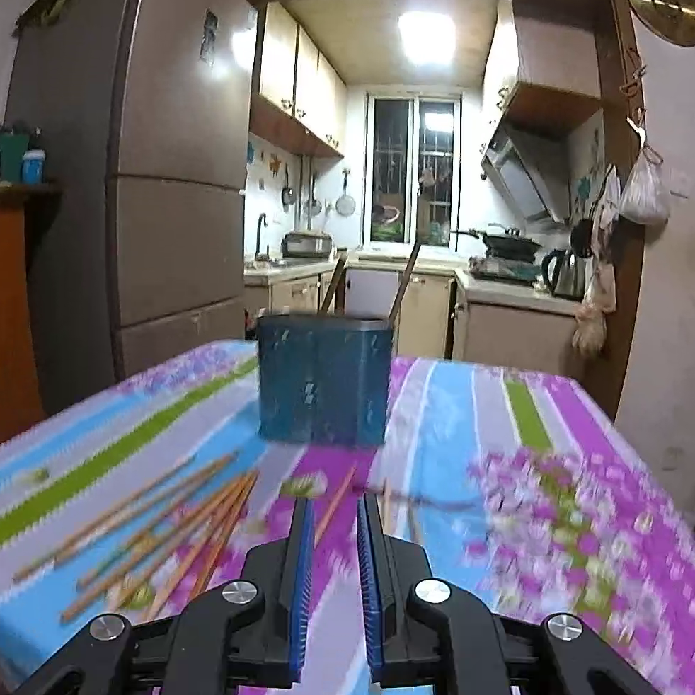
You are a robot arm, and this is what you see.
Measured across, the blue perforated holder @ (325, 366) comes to 14.2 centimeters.
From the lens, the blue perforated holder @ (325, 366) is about 46.0 centimeters away.
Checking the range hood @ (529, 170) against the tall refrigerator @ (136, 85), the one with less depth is the tall refrigerator.
